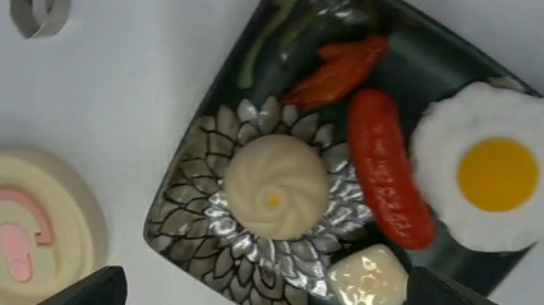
Ignoring how they appear in the image, which is smaller: the fried egg or the pale cube at pixel [368, 282]?
(A) the fried egg (B) the pale cube
Answer:
(B)
Looking at the gripper camera image, is the pale bun narrower than 42 millimeters?
(A) Yes (B) No
Answer:
(B)
Could you work out how the red sausage at pixel [387, 167] must move to reach the pale cube at pixel [368, 282], in terms of the camera's left/right, up/down and forward/back?
(A) 5 millimeters left / 63 millimeters up / 25 millimeters forward (B) 5 millimeters left / 63 millimeters down / 25 millimeters forward
Answer:
(B)
Which way, left or right, should the fried egg be dragged across the image to reach the pale cube at pixel [368, 282]?
(A) left (B) right
Answer:
(A)
If the pale cube at pixel [368, 282] were slid to the pale bun, which way would it move in the image, down or up?
(A) down (B) up
Answer:
(B)
Along the horizontal axis of the image, is the pale bun left or right of the red sausage?
(A) left (B) right
Answer:
(A)
The pale cube at pixel [368, 282] stays where it is. Does the fried egg need to move up or down in the image to get there?
(A) down (B) up
Answer:
(A)
